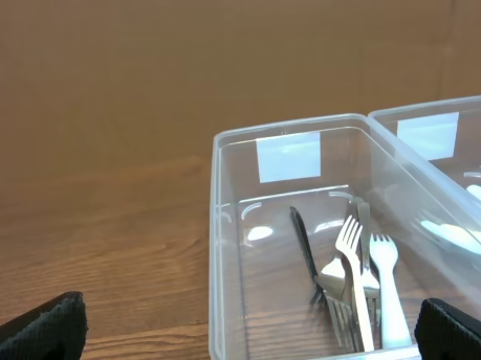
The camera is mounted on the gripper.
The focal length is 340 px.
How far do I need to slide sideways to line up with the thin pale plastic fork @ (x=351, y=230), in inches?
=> right 4.1in
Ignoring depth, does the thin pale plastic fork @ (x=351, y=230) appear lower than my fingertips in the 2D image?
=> no
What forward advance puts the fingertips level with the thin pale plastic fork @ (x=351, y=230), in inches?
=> approx. 9.2in
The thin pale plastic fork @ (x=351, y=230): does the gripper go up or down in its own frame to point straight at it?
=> down
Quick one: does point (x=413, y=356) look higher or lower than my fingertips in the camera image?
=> lower
